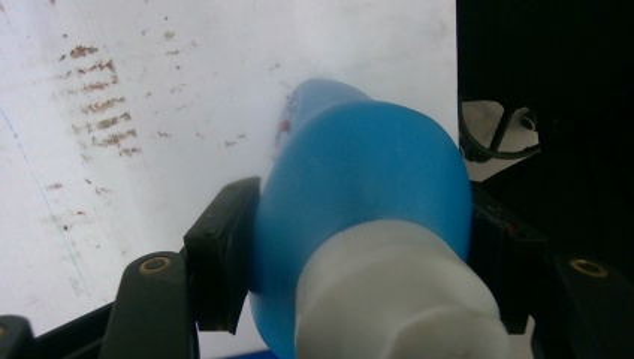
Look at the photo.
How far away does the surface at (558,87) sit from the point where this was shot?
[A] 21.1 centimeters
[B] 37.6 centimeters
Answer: [B] 37.6 centimeters
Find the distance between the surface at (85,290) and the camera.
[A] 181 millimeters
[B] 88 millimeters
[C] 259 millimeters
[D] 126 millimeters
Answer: [C] 259 millimeters
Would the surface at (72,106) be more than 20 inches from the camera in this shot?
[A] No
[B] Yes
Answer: [A] No
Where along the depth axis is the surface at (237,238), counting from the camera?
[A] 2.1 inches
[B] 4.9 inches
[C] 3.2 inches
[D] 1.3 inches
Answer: [C] 3.2 inches
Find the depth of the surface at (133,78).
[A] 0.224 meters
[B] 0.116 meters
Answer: [A] 0.224 meters
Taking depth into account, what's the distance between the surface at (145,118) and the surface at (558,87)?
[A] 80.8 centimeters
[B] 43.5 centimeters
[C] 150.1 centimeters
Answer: [B] 43.5 centimeters
